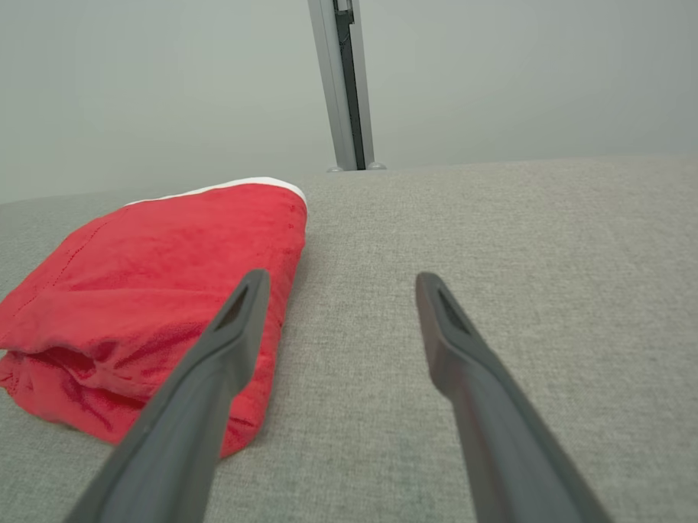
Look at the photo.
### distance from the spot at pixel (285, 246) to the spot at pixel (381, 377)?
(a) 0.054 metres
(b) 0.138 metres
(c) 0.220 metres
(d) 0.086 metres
d

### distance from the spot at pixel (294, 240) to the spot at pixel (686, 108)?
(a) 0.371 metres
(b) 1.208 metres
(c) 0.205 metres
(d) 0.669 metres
d

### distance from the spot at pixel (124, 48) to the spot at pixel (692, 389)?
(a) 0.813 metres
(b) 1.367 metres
a

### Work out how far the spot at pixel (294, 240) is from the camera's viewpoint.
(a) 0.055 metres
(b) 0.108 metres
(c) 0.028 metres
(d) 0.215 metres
d

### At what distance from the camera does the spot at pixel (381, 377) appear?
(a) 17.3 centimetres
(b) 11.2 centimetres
a

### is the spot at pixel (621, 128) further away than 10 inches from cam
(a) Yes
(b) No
a

